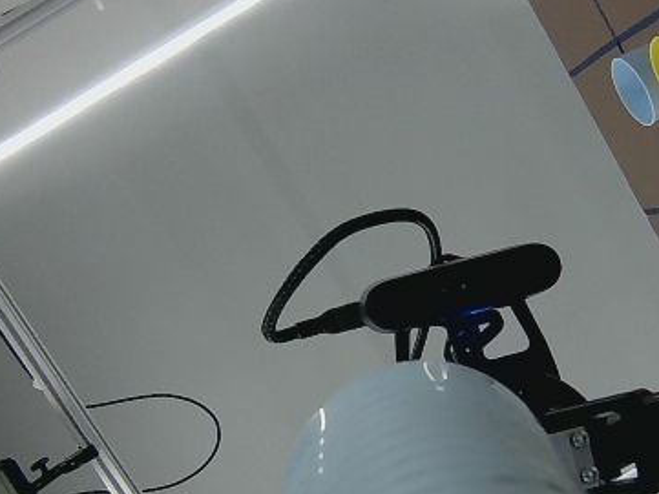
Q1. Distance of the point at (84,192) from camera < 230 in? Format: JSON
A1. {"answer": true}

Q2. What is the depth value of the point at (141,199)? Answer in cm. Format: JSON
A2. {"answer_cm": 240.4}

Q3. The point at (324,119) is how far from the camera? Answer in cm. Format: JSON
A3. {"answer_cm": 239.5}

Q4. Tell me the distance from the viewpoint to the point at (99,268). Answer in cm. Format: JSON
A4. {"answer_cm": 241.3}

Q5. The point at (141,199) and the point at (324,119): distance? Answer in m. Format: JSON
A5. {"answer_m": 0.548}

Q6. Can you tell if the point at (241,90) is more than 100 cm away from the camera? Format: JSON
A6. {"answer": true}

